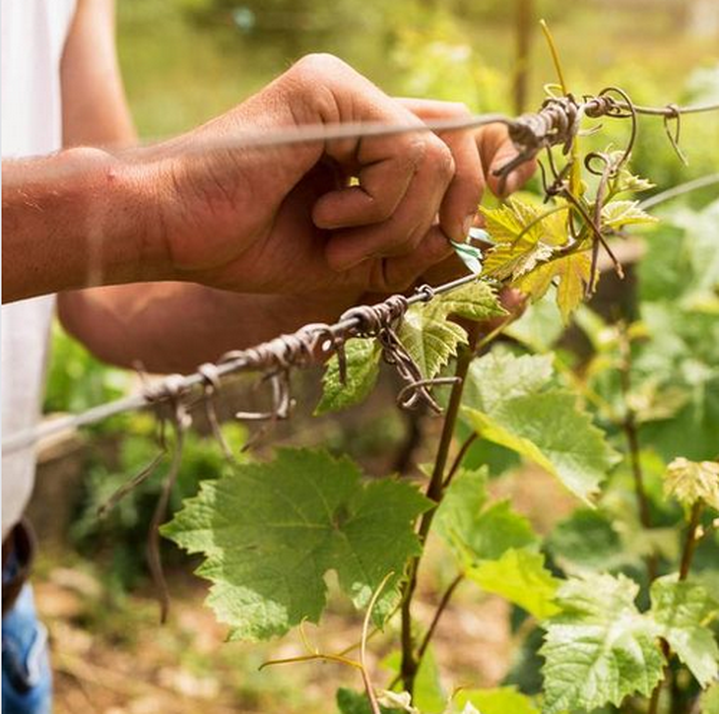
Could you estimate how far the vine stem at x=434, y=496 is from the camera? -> 87.5 centimetres
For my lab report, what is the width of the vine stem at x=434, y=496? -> 0.7 centimetres
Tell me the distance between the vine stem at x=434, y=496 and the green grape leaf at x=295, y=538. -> 6.9 centimetres
